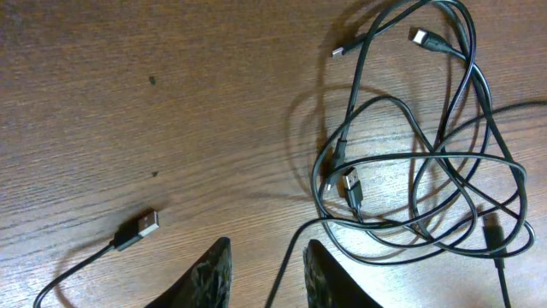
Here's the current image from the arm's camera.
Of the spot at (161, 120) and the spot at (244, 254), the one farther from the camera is the spot at (244, 254).
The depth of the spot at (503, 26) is 21 cm.
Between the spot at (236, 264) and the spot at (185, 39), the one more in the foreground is the spot at (185, 39).
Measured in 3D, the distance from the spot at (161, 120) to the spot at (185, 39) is 5 cm.
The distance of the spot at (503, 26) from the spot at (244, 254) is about 26 cm.
